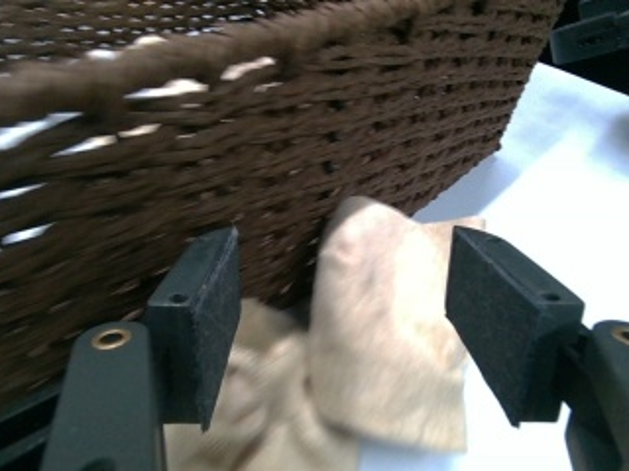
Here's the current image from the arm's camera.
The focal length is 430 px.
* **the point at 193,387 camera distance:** 0.072 m
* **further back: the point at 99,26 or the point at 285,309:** the point at 99,26
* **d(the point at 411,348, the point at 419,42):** 0.106 m
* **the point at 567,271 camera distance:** 0.232 m
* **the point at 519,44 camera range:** 0.221 m
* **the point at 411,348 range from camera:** 0.150 m
